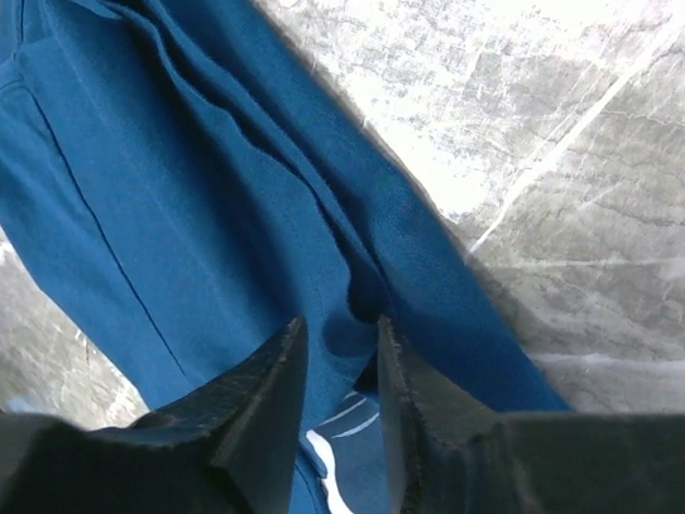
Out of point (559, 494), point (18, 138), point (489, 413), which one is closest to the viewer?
point (559, 494)

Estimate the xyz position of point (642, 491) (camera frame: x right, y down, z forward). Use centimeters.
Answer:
(1.9, 1.5, 3.0)

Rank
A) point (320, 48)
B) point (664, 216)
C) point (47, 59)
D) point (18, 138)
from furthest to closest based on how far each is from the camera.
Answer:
point (18, 138) > point (47, 59) > point (320, 48) > point (664, 216)

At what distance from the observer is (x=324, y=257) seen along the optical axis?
0.16 meters

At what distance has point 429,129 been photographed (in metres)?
0.14

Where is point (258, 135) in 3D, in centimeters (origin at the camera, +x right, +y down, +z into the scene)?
(-2.8, -4.0, 16.7)

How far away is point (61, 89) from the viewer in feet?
0.76

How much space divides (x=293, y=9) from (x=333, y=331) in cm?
10.3

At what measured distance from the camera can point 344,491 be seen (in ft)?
0.71

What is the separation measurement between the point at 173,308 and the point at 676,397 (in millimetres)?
194

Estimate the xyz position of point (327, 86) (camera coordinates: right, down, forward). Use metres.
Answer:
(-0.005, -0.054, 0.159)

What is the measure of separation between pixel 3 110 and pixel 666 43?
0.954 ft

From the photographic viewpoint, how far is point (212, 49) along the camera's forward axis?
0.555 feet

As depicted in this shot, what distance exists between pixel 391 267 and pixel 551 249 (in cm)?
4.7

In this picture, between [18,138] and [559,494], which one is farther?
[18,138]

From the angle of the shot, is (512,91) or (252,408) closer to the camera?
(252,408)

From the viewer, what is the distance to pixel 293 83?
159 mm

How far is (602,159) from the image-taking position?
0.392 ft

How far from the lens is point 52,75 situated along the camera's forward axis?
0.23 m

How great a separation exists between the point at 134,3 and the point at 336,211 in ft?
0.33

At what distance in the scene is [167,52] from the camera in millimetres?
171

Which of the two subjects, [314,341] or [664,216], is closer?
[664,216]

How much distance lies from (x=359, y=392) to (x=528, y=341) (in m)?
0.07
